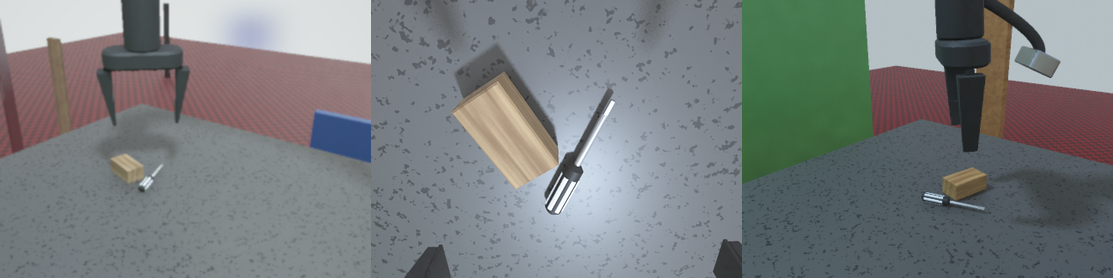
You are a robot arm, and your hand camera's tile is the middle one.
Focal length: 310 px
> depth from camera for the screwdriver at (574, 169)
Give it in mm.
203
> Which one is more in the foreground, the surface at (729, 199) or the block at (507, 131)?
block at (507, 131)
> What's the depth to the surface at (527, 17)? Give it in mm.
175
